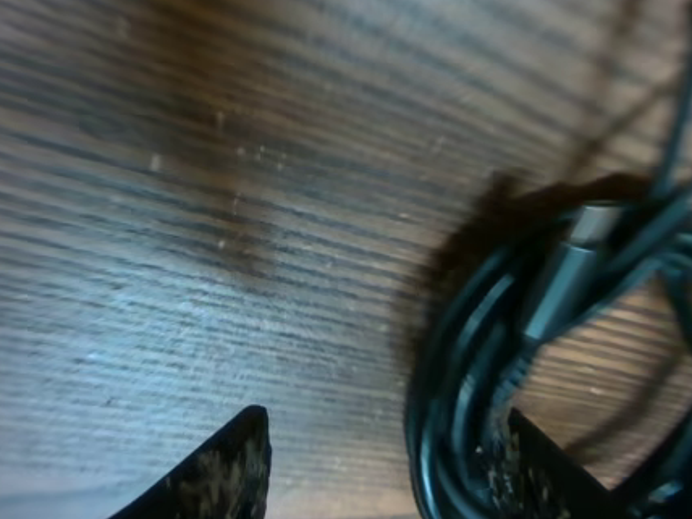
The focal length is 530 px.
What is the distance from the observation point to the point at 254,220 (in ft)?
0.346

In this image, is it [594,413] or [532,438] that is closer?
[532,438]

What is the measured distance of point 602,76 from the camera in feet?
0.334

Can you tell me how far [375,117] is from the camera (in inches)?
3.91

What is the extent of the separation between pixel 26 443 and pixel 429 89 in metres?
0.115

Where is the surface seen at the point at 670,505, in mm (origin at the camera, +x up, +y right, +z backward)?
(-68, 89, -137)

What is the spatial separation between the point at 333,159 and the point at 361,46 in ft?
0.070

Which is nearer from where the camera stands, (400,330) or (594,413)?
(400,330)

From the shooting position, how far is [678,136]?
0.362 ft

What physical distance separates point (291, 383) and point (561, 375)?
0.238 feet

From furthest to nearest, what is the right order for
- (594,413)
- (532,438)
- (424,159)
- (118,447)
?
(594,413) > (118,447) > (424,159) > (532,438)

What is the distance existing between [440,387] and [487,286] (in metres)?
0.025

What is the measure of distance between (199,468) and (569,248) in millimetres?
78

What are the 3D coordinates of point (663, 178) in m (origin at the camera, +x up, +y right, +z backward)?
(0.019, 0.073, -0.115)

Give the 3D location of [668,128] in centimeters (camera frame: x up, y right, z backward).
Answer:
(2.9, 7.1, -10.9)

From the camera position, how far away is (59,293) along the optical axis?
10.7 centimetres

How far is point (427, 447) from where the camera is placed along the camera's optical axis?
0.403ft

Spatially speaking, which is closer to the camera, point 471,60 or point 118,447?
point 471,60

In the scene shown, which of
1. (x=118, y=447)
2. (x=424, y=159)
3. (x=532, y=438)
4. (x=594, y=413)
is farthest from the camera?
(x=594, y=413)

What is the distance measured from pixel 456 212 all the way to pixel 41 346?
0.294ft

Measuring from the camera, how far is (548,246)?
110 millimetres

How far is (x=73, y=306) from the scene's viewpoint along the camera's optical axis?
0.356ft

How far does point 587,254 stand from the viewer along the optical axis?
0.337 feet
